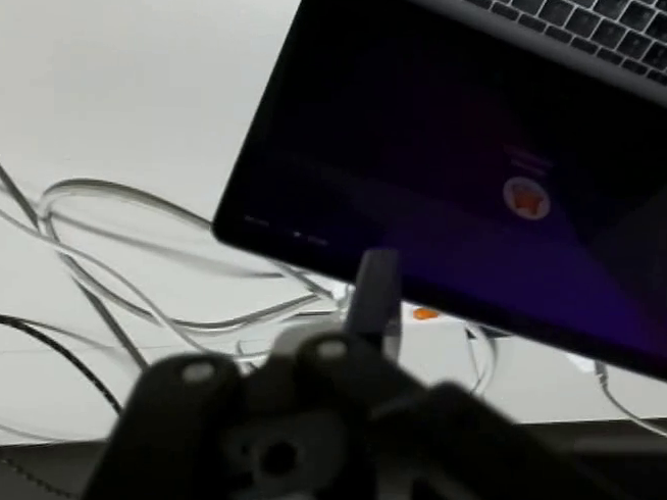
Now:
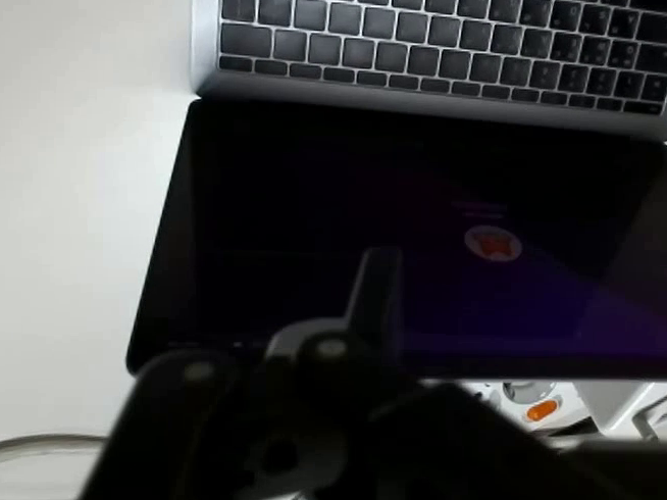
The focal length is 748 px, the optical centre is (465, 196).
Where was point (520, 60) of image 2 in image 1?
[617, 26]
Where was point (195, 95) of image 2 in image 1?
out of view
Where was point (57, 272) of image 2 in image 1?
[166, 70]
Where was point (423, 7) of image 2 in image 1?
out of view
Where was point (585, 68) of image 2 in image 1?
out of view
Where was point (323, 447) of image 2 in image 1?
on the gripper
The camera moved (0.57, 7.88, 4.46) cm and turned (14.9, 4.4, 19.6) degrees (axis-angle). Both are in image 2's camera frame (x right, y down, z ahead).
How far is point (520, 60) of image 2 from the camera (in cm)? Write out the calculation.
In image 1: (617, 26)
Lens distortion: small
Corrected for the turn = (617, 26) rotated by (-14.9, -4.4, -19.6) degrees = (524, 191)
Parallax in y = 191 - 60 = 131 px
Pixels from centre = 191 - 196 = -5 px
Depth = (focal length * move down - pixels from centre * move ahead) / parallax = (748 * 7.88 - (-5) * 4.46) / 131 = (5894.24 - (-22.3)) / 131 = 5916.54 / 131 = 45.2 cm
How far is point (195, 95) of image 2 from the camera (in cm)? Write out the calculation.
In image 1: out of view, so can't triangulate
Depth ~ 42.4 cm
